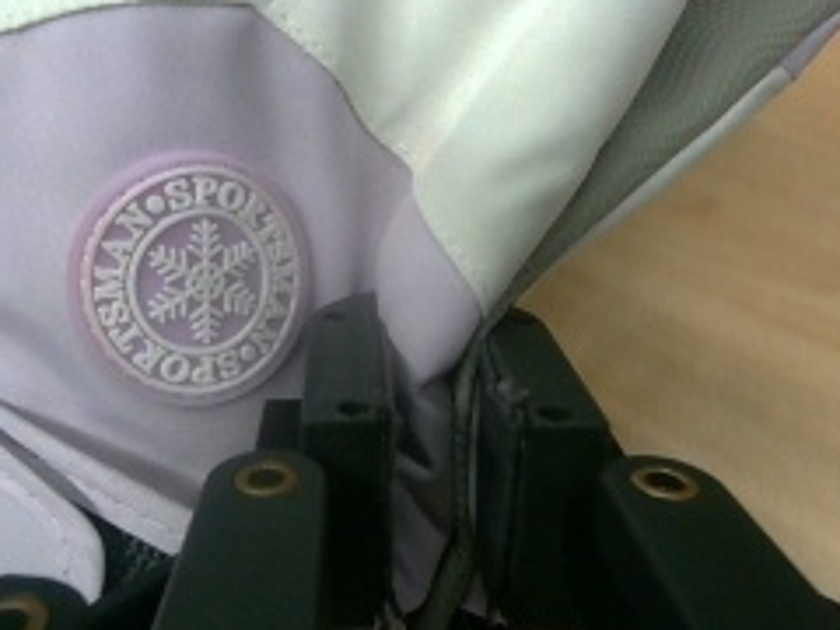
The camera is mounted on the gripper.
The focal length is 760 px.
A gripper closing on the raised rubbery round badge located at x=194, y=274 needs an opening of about 3 centimeters.
